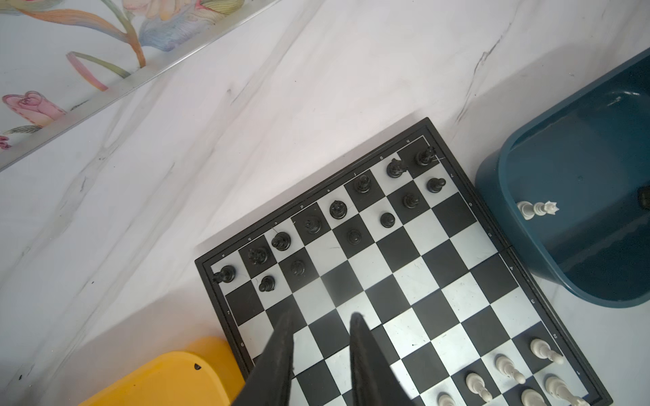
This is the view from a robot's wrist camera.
Imagine arms parked at each side of the frame. Which arm, left or right, would need to stretch more to reach the yellow tray at pixel (x=190, y=377)?
=> right
Which direction, left or right, would the small black plastic pawn at pixel (x=436, y=182) travel in this view if relocated to the gripper's other side?
=> left
Compared with panning right, does panning the camera left carry less or more chance of the small black plastic pawn at pixel (x=436, y=182) blocking the middle of the view?
=> less
